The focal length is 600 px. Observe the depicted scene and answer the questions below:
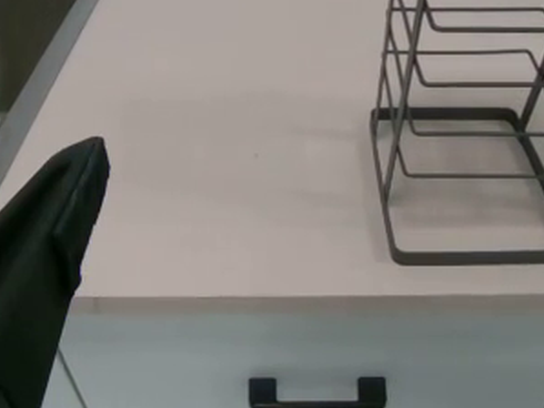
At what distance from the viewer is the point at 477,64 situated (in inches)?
21.18

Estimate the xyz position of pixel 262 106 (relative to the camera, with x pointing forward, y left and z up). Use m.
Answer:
(0.494, 0.008, 0.082)

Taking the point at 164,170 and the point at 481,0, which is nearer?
the point at 164,170

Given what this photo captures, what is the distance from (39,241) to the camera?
96 mm

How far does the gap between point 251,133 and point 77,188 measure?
0.362m

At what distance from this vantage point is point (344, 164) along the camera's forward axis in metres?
0.439

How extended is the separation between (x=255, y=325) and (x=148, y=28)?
0.354 meters

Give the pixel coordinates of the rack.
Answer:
[535,55]

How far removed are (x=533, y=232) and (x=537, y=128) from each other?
0.122 metres

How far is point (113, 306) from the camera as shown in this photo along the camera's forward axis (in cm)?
35.9

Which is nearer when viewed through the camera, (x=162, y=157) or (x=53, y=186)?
(x=53, y=186)

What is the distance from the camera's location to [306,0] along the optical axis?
2.108 feet

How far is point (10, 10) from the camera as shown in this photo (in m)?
0.696

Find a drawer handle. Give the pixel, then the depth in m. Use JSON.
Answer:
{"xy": [319, 405], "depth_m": 0.453}

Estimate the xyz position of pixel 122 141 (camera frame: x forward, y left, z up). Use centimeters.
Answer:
(46.5, 11.6, 4.9)

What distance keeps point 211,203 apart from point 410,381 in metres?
0.195

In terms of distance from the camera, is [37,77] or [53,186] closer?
[53,186]

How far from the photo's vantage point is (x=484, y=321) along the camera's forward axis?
1.210 ft

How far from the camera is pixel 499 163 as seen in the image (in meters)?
0.433
